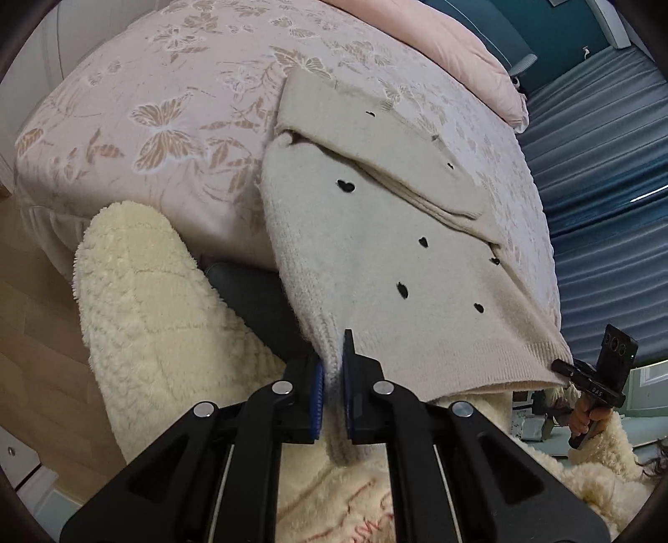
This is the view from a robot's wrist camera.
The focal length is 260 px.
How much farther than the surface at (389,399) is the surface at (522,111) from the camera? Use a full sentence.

Relative to the camera, the surface at (522,111) is deeper than the surface at (389,399) by 105.0 cm.

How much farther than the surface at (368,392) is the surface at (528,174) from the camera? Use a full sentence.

Relative to the camera, the surface at (528,174) is deeper than the surface at (368,392) by 96.7 cm.

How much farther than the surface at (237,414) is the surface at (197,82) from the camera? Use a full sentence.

Relative to the camera, the surface at (197,82) is deeper than the surface at (237,414) by 18.4 cm.

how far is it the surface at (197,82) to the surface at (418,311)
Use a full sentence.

The surface at (197,82) and the surface at (418,311) are 42.2 cm apart.

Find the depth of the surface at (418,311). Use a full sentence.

The picture puts the surface at (418,311) at a depth of 25.1 cm.

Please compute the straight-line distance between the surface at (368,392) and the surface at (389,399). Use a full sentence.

A straight line from the surface at (368,392) to the surface at (389,399) would be 0.9 cm long.

